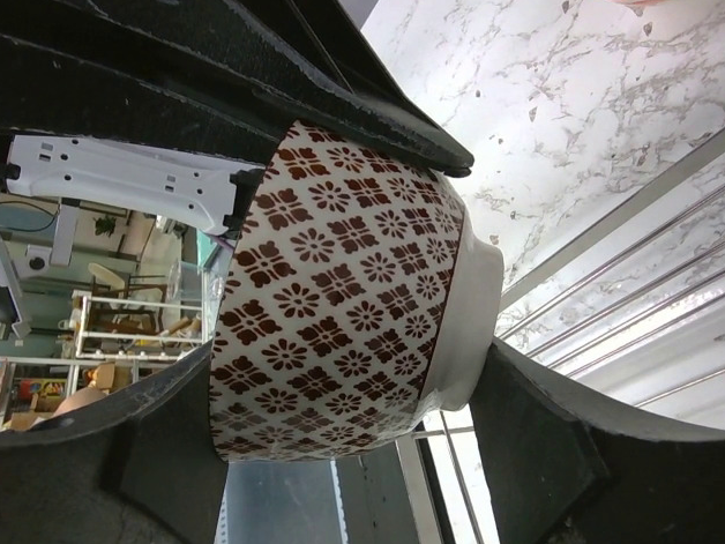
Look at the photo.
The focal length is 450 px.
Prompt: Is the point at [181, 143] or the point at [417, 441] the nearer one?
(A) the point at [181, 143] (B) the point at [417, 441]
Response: A

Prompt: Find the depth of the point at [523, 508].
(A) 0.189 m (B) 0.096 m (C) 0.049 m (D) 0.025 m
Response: B

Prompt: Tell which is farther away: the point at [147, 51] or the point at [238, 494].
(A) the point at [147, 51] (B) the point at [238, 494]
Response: B

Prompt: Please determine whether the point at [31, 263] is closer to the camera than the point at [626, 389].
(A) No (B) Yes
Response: A

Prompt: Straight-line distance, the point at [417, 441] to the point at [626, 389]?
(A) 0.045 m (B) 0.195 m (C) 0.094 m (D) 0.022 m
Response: B

